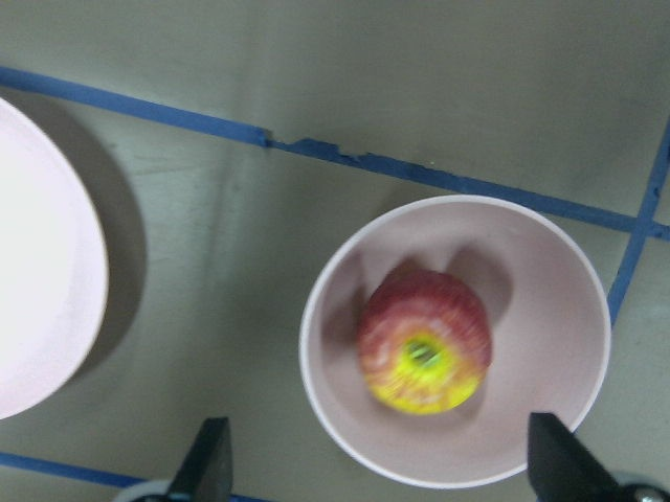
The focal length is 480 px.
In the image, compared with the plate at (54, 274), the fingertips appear lower.
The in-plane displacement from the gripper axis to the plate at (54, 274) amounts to 7.0 inches left and 1.2 inches up.
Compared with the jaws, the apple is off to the right.
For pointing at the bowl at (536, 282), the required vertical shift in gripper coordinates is up.
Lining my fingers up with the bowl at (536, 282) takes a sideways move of 3.9 inches right.
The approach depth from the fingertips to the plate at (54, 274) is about 5.0 inches.
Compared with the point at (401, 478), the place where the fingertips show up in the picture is higher.
